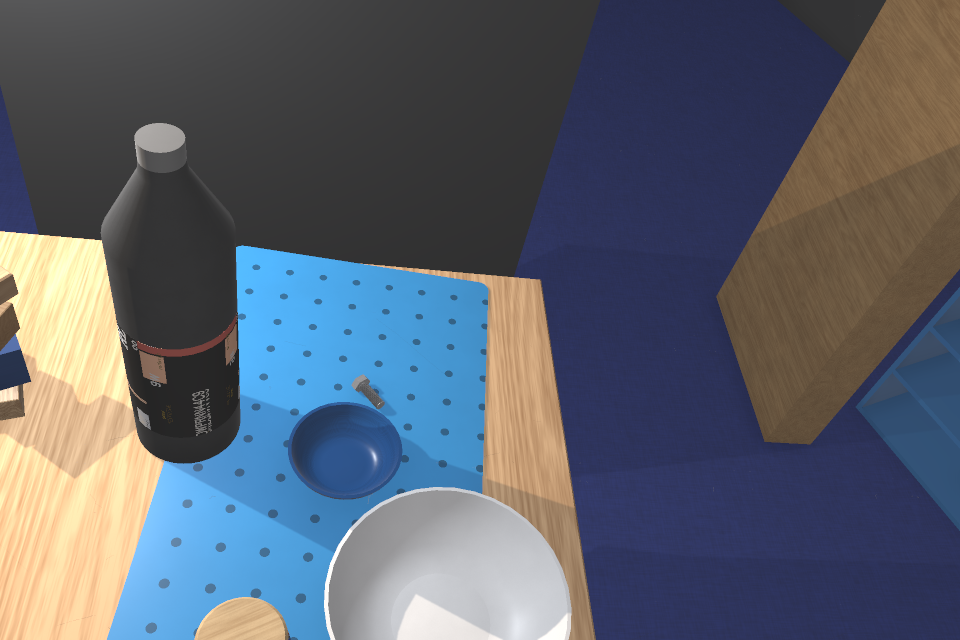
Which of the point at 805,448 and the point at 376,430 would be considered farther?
the point at 805,448

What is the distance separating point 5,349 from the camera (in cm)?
70.0

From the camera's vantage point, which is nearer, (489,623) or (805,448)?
(489,623)

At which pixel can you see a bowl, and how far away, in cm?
[344, 450], 77.1 cm

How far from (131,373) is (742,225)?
1.921m

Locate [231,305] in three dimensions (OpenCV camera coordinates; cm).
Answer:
(-18.4, -1.1, 63.7)

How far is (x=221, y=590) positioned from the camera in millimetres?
671

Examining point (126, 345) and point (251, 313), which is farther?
point (251, 313)

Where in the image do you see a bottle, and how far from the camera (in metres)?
(175,301), 0.587 metres

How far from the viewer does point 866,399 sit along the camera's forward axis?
1.896 m

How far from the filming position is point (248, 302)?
868 mm

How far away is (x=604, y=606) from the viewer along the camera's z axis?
1.495 meters

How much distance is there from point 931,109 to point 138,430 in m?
1.280

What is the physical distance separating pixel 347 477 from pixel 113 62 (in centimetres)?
50.1

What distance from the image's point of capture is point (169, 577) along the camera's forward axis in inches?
26.37

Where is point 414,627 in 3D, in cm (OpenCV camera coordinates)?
(-5.2, 24.2, 67.6)

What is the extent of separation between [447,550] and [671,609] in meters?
0.931

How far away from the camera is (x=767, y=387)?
71.31 inches

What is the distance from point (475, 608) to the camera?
696 mm
